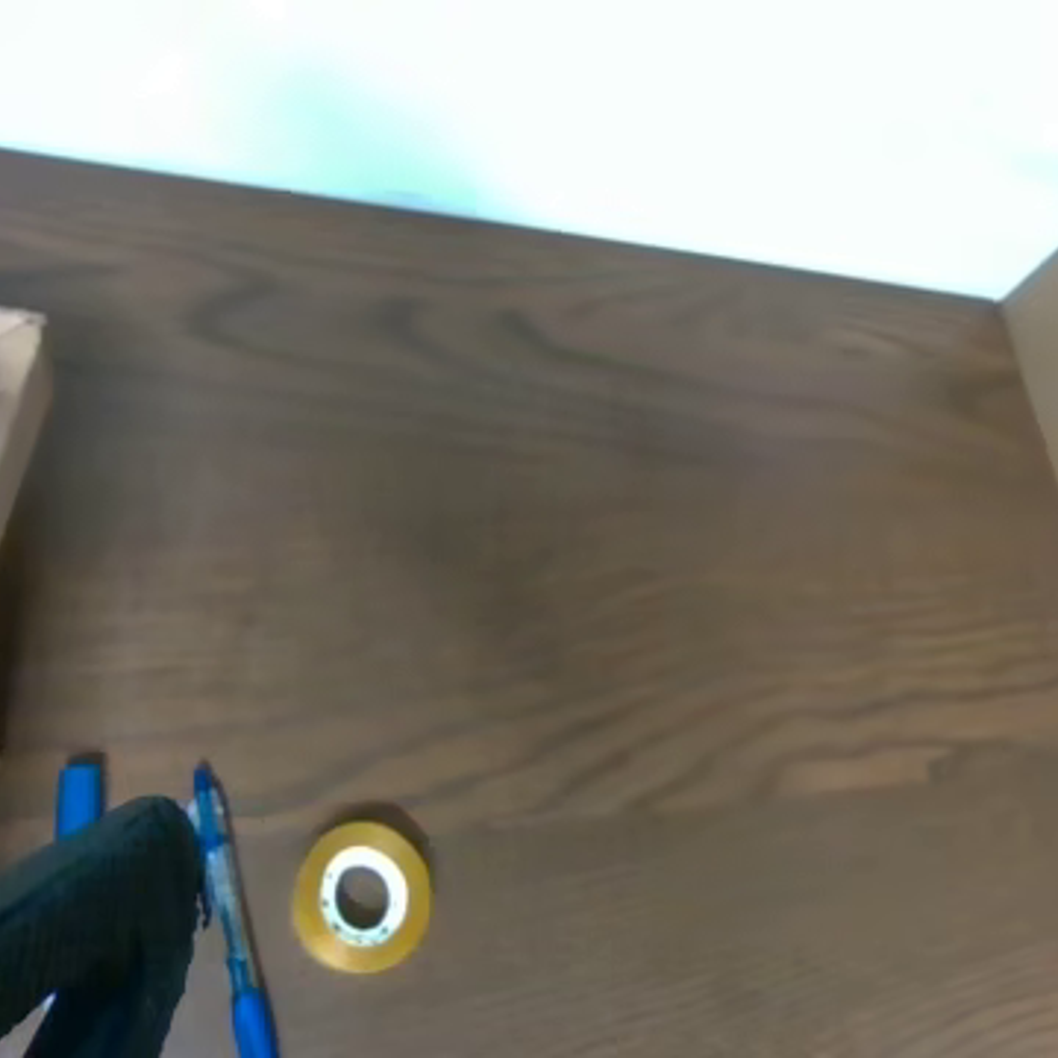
### With the gripper opened to 10 cm, will the tape roll fit between the fingers?
Yep.

### How far does the camera sit from the tape roll?
About 37.6 cm.

